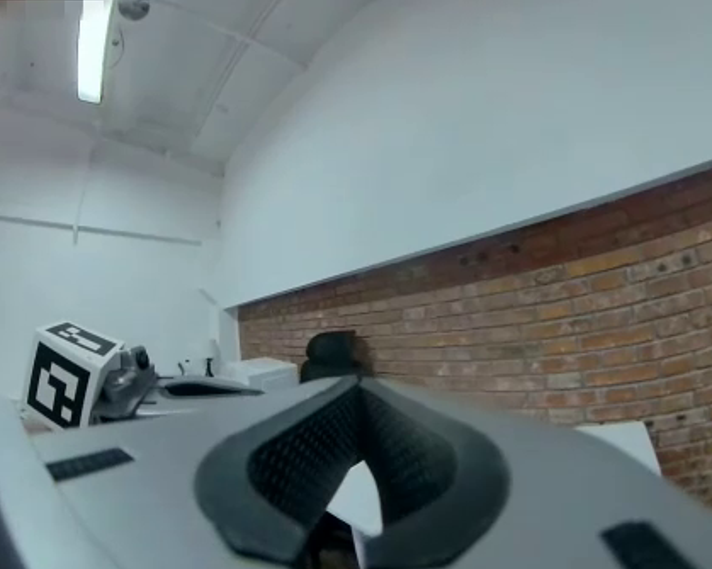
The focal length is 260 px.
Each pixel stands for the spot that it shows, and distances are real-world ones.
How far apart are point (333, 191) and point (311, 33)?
49.29 inches

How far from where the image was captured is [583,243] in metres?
0.63

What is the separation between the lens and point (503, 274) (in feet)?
2.71

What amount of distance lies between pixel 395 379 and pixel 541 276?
2.482 feet

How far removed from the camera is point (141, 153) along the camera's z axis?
1990 mm

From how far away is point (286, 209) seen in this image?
5.111 ft

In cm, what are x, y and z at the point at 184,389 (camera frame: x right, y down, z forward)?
(-15.7, 9.9, 20.6)

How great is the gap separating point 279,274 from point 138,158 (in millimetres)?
2122

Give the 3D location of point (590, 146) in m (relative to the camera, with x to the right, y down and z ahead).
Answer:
(0.666, -0.375, 0.500)

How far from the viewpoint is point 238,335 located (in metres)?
2.45

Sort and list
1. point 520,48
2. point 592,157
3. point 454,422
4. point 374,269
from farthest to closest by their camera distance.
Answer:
1. point 374,269
2. point 520,48
3. point 592,157
4. point 454,422

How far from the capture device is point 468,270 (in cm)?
92.1

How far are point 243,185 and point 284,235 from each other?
3.201ft

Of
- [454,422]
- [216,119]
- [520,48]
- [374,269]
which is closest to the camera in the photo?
[454,422]

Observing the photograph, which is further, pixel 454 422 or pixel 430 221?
pixel 430 221

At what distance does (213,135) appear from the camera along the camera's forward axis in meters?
2.11

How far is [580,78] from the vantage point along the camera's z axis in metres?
0.48

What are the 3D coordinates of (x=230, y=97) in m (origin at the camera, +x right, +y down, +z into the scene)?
(-1.084, -1.545, 1.710)

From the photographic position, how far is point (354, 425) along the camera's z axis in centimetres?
10.7

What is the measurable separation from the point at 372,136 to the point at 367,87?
12.68 inches

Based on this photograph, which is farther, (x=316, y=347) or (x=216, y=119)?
(x=216, y=119)

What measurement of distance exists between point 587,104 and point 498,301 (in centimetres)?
71.1

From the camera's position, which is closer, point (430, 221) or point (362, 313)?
point (430, 221)
